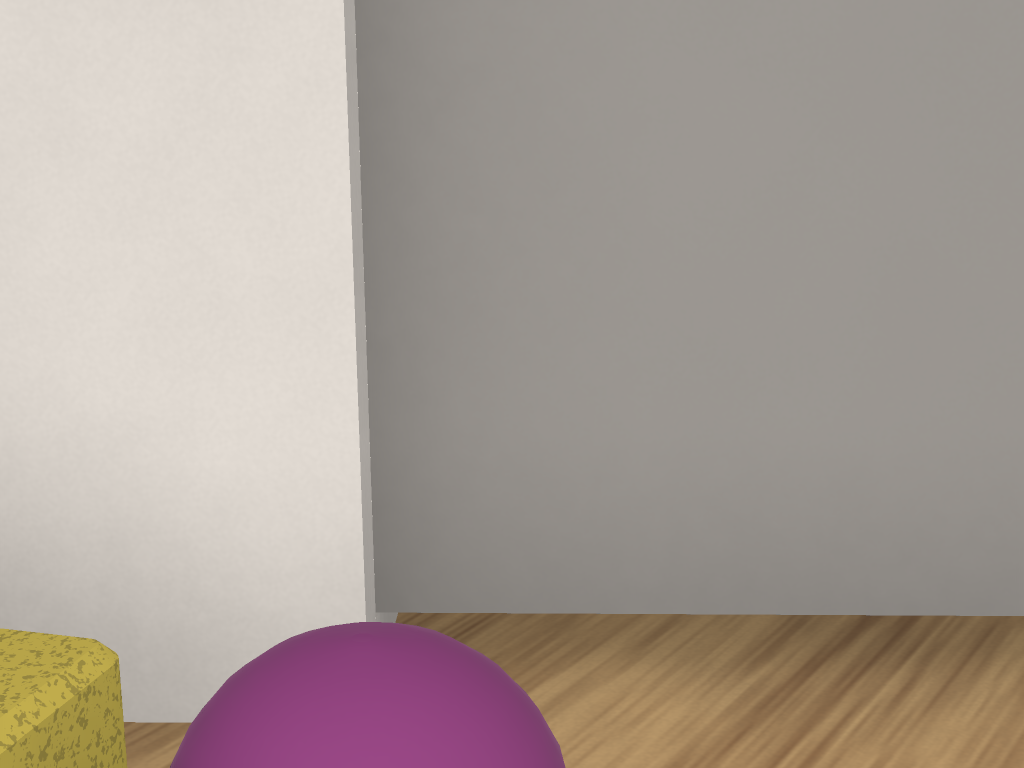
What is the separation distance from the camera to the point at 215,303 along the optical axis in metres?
0.199

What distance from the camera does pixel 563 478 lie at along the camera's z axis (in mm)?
221

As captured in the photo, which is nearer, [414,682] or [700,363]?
[414,682]

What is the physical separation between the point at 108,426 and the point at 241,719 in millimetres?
77

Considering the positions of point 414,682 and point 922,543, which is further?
point 922,543

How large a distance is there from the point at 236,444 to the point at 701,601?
7.2cm

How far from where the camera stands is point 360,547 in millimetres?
207

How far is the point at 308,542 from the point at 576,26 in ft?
0.256

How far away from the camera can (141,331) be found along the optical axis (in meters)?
0.201

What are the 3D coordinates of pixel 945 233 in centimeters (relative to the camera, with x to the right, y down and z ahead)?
(5.9, -2.1, 21.0)

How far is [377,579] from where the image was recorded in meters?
0.225

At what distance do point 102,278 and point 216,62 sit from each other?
1.26 inches

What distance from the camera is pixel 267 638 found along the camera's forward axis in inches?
8.29

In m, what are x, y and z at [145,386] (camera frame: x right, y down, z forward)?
(-0.048, 0.000, 0.202)

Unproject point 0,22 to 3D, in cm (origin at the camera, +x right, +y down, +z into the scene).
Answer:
(-6.4, -4.5, 19.2)

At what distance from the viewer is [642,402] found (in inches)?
8.56

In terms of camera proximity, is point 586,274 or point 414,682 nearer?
point 414,682

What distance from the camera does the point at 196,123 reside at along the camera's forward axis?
0.636 feet

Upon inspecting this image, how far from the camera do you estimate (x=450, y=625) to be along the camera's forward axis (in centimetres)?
24.6

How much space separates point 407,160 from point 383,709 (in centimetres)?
9.7

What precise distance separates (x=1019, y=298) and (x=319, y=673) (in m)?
0.121
